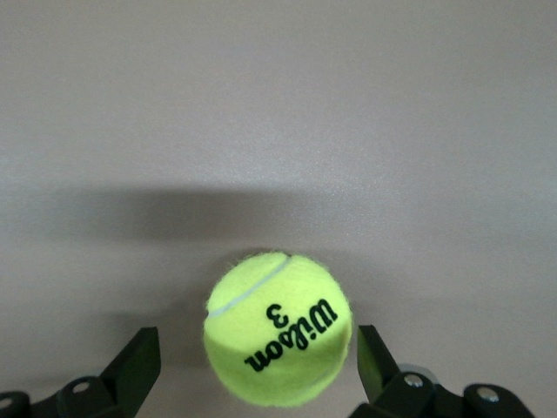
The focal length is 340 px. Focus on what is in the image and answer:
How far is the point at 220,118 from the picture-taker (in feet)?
0.613

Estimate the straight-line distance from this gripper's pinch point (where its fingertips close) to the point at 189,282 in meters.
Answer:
0.050

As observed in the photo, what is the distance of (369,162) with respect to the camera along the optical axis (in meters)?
0.194

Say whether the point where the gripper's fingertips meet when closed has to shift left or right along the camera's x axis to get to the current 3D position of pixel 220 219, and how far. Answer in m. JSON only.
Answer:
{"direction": "left", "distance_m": 0.023}

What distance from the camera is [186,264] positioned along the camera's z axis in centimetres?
18.6

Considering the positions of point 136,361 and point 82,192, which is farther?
point 82,192

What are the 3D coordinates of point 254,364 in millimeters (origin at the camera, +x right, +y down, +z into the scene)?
(-11, 66, 143)

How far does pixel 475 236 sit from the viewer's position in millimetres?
199

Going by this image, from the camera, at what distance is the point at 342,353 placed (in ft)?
0.492

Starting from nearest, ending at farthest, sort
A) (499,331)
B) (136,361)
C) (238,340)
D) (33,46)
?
(136,361) → (238,340) → (33,46) → (499,331)

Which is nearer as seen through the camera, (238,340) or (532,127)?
(238,340)

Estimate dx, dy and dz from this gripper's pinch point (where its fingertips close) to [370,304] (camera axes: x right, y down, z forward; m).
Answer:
(0.063, -0.005, 0.031)

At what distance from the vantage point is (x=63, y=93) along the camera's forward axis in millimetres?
180

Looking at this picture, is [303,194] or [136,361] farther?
[303,194]

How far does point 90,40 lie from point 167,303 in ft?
0.490

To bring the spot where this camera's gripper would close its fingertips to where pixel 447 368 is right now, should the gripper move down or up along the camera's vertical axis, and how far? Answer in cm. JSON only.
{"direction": "down", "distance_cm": 3.4}

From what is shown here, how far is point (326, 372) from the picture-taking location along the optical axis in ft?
0.474

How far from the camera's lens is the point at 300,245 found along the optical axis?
19.1 cm

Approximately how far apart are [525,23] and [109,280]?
28.4 cm

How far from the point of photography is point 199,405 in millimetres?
187

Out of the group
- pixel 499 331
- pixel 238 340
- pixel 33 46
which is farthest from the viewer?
pixel 499 331

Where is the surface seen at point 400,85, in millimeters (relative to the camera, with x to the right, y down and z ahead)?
(70, -73, 195)

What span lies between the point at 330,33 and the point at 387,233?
0.120m

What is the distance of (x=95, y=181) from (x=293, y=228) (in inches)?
4.39

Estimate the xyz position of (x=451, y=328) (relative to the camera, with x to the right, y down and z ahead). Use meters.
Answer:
(0.101, 0.070, 0.199)

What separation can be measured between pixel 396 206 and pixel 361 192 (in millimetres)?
22

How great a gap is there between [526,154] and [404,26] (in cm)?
10.6
